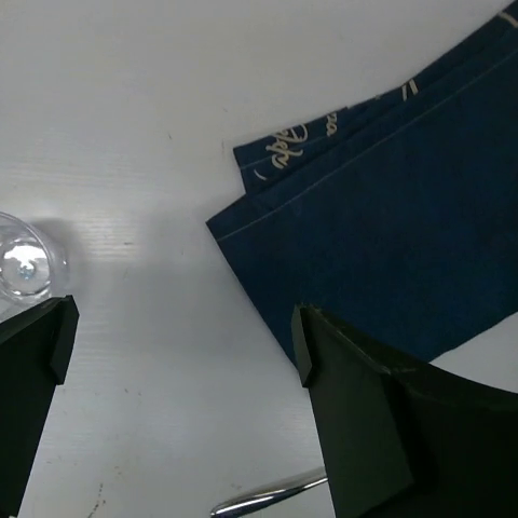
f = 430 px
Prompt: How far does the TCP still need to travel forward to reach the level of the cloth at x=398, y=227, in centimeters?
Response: 18.3 cm

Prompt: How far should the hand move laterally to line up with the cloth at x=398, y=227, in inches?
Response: right: 7.2 in

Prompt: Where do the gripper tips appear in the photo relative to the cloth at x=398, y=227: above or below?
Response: below

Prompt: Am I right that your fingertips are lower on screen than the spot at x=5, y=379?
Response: no

